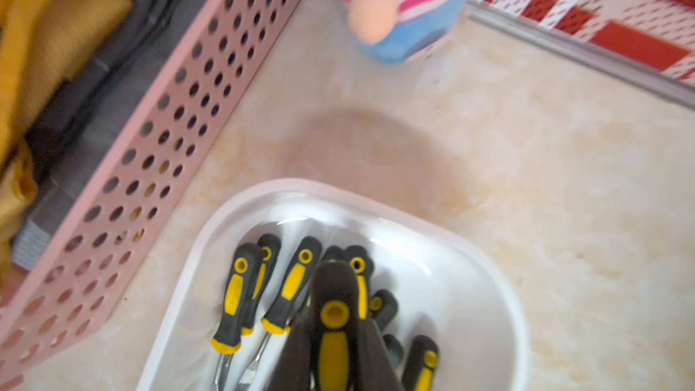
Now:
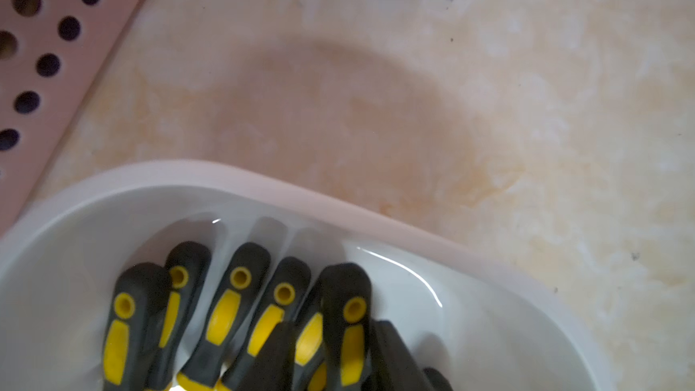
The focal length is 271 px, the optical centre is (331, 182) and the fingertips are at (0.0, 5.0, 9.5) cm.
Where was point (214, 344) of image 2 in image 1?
[287, 299]
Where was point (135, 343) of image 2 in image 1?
[245, 289]
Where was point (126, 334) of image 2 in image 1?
[240, 283]
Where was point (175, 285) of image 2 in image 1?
[264, 259]
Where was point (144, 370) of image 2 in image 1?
[245, 310]
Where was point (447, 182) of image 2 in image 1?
[437, 200]
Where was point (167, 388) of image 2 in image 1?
[253, 328]
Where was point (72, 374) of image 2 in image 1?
[203, 308]
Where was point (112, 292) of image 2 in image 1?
[231, 258]
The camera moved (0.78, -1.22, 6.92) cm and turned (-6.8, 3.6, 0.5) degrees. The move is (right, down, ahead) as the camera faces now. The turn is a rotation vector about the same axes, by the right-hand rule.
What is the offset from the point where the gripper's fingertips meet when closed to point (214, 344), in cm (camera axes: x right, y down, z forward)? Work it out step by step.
Same point in image 1: (287, 299)
Lens distortion: small
With the camera's turn undone = (287, 299) rotated by (6.8, -3.6, -0.5) degrees = (272, 264)
Shift in y = 264 - 344 = -80 px
Pixels from centre = 264 - 182 = 82 px
Depth = (focal length * move down - pixels from centre * move ahead) / shift = (271 * (-1.22) - 82 * 6.92) / (-80) = (-330.62 - 567.44) / (-80) = -898.06 / (-80) = 11.2 cm
Right of the camera ≈ -4.8 cm
Down from the camera ≈ 6.3 cm
Offset = (right, down, depth) - fingertips = (-4.8, 6.3, 11.2) - (0.0, 5.0, 9.5) = (-4.8, 1.3, 1.7) cm
Between the fingers? no
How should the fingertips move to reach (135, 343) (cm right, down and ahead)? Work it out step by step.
Same point in image 1: (245, 289)
Lens distortion: small
With the camera's turn undone = (245, 289) rotated by (6.8, -3.6, -0.5) degrees = (230, 256)
Shift in x = 230 - 135 = 95 px
Pixels from centre = 230 - 331 = -101 px
Depth = (focal length * move right - pixels from centre * move ahead) / shift = (271 * 0.78 - (-101) * 6.92) / 95 = (211.38 - (-698.92)) / 95 = 910.3 / 95 = 9.6 cm
Right of the camera ≈ -7.0 cm
Down from the camera ≈ 5.4 cm
Offset = (right, down, depth) - fingertips = (-7.0, 5.4, 9.6) - (0.0, 5.0, 9.5) = (-7.0, 0.4, 0.1) cm
Between the fingers? no
